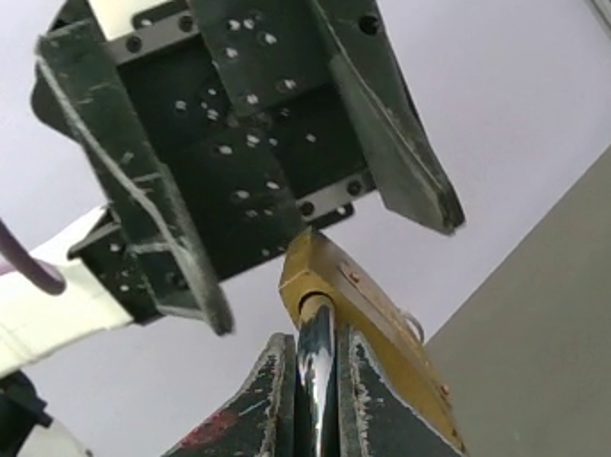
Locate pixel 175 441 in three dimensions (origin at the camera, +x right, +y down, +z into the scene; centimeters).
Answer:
(-16.1, 26.5, 86.3)

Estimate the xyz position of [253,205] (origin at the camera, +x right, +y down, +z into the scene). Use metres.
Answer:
(-0.019, -0.008, 0.256)

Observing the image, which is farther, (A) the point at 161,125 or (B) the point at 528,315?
(B) the point at 528,315

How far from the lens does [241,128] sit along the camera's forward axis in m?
0.254

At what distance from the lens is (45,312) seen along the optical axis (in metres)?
0.402

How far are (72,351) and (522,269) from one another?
0.542 meters

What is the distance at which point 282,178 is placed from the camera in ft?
0.837

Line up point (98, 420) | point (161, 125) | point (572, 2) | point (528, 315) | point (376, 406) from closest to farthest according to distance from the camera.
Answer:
point (376, 406) < point (161, 125) < point (528, 315) < point (98, 420) < point (572, 2)

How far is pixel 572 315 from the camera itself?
0.712m

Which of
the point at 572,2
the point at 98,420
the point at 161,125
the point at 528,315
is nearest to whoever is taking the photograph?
the point at 161,125

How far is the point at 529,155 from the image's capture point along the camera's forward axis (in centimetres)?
92.1

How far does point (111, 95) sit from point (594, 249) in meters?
0.666

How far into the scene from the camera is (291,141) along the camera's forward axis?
0.265 metres

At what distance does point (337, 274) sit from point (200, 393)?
0.732m

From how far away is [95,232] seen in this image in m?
0.386

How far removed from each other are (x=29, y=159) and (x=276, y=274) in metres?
0.309

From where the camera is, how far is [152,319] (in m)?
0.384

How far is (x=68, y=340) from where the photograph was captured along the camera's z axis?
414mm

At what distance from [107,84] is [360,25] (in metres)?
0.084

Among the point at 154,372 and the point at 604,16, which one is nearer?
the point at 154,372

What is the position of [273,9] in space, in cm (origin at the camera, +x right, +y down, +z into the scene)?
(-1.1, -7.7, 24.9)

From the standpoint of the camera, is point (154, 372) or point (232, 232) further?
point (154, 372)

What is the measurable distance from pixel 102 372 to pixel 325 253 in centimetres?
70.6
